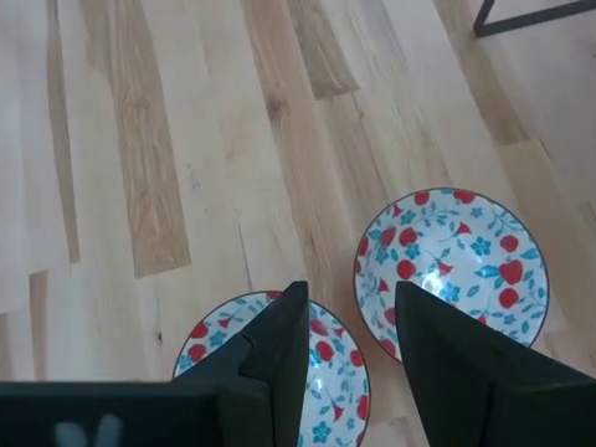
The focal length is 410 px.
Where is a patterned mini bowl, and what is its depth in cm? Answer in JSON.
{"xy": [334, 416], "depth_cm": 26.4}
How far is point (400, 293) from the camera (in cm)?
10.0
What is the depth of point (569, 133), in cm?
33.2
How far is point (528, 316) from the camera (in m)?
0.25
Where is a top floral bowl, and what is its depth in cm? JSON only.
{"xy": [445, 241], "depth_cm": 29.7}
